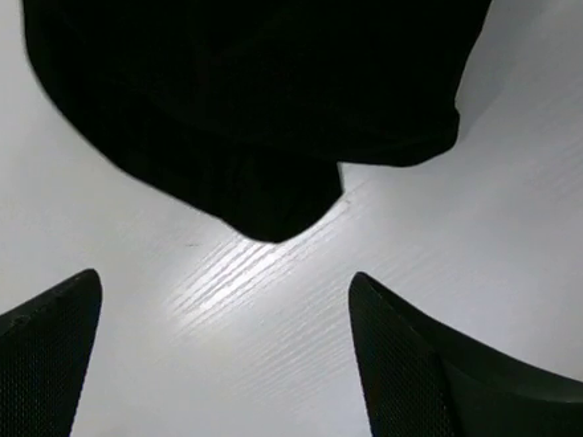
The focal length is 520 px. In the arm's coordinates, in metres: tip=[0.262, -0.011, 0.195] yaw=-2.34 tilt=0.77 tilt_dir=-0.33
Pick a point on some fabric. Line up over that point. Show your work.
Fabric: at (239, 48)
Spot straight below the gripper: (353, 194)
Gap right in the picture ≈ -0.068 m
Gap up in the picture ≈ 0.086 m
Picture right, in the arm's axes = (cos(yaw), sin(yaw)) = (cos(-2.34), sin(-2.34)) = (-0.696, -0.718)
Picture up, in the arm's axes = (-sin(yaw), cos(yaw)) = (0.718, -0.696)
Move = gap right × picture right + gap up × picture up = -0.068 × (-0.696, -0.718) + 0.086 × (0.718, -0.696) = (0.109, -0.011) m
Goal = tip + move = (0.262, -0.011) + (0.109, -0.011) = (0.371, -0.022) m
Distance to move = √(0.109² + (-0.011)²) = 0.110 m
Lined up already (within 0.02 m)? 0.110 ≥ 0.02, so no
